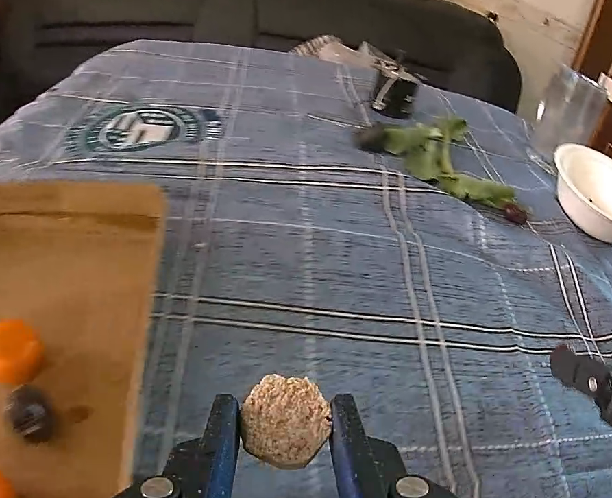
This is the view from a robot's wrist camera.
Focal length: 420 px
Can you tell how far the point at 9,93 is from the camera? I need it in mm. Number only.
1140

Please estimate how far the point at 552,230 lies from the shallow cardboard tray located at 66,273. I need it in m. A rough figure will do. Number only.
0.44

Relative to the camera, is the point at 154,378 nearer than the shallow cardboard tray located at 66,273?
Yes

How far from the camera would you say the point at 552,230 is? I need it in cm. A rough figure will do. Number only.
39

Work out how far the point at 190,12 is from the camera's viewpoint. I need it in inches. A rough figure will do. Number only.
45

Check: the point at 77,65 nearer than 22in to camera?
No

